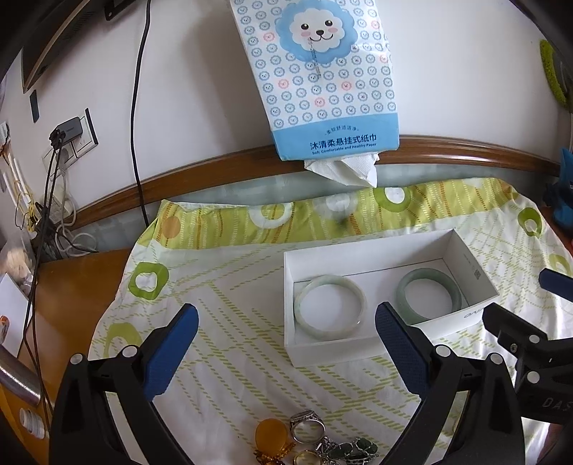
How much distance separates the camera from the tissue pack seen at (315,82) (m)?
0.182 m or so.
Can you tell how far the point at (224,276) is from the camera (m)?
Somewhere near 0.249 m.
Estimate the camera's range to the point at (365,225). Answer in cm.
I'd estimate 28.3 cm.
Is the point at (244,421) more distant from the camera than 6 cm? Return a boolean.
True
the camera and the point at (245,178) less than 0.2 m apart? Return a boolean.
False
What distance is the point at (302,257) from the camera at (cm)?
20.4 cm from the camera.
